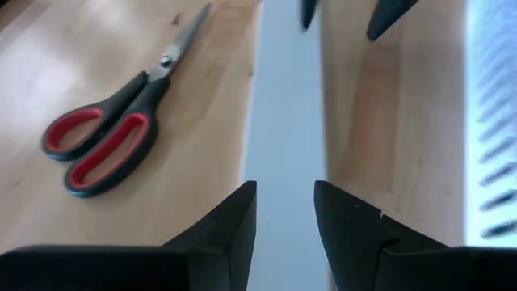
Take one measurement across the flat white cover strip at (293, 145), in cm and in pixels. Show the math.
Actual size ≈ 5.0 cm
Edge pixels: (248, 147), (323, 144)
Size in pixels = sqrt((323 - 248)^2 + (147 - 144)^2) = 75 px
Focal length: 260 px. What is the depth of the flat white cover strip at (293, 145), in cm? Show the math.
Depth = focal length * actual size / size in pixels = 260 * 5.0 / 75 = 17.3 cm
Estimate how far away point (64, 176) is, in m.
0.167
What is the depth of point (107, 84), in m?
0.214
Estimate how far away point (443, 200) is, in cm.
15.1
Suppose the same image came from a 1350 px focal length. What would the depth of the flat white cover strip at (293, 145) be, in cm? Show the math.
Depth = focal length * actual size / size in pixels = 1350 * 5.0 / 75 = 90.0 cm
